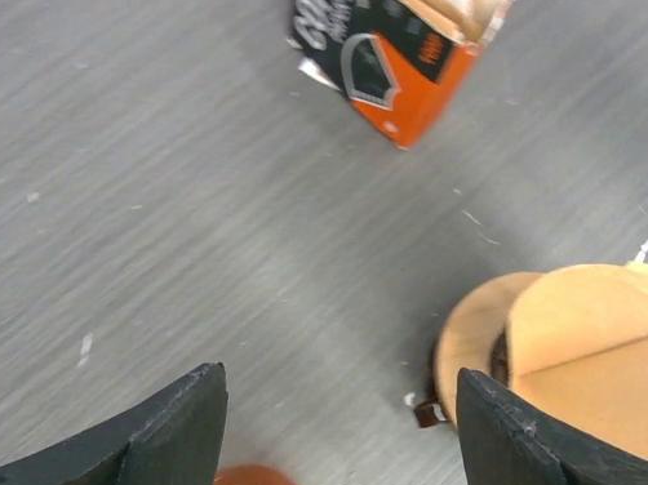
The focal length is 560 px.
- the round wooden disc located at <475, 323> lateral position vs fingertips: right by 8.0cm
- fingertip approach distance the round wooden disc located at <475, 323>: 13.0cm
